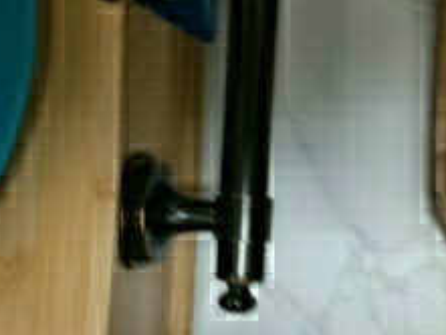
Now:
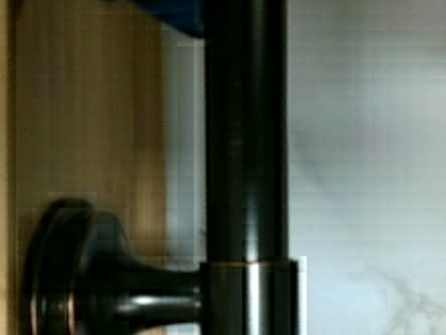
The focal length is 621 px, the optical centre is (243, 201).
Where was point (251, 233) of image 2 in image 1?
[245, 176]
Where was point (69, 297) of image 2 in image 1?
[142, 208]
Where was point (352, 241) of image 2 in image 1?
[328, 201]
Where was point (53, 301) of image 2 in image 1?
[133, 210]
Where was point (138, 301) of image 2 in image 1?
[179, 216]
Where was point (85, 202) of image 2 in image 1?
[150, 156]
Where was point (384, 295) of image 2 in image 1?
[347, 239]
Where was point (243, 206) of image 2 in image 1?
[243, 163]
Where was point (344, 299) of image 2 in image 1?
[319, 241]
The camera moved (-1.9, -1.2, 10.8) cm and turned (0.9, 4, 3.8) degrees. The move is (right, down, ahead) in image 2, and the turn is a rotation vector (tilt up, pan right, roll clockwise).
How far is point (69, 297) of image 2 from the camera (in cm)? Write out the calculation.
In image 1: (142, 208)
Lens distortion: small
Corrected for the turn = (142, 208) rotated by (-0.9, -4, -3.8) degrees = (98, 226)
Parallax in y = 226 - 297 = -71 px
Pixels from centre = 226 - 201 = 25 px
Depth = (focal length · move down - pixels from centre · move ahead) / parallax = (621 · (-1.2) - 25 · 10.8) / (-71) = (-745.2 - 270) / (-71) = -1015.2 / (-71) = 14.3 cm
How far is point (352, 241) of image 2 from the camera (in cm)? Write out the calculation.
In image 1: (328, 201)
Lens distortion: small
Corrected for the turn = (328, 201) rotated by (-0.9, -4, -3.8) degrees = (284, 207)
Parallax in x = 284 - 352 = -68 px
Pixels from centre = 284 - 243 = 41 px
Depth = (focal length · move right - pixels from centre · move ahead) / parallax = (621 · (-1.9) - 41 · 10.8) / (-68) = (-1179.9 - 442.8) / (-68) = -1622.7 / (-68) = 23.9 cm
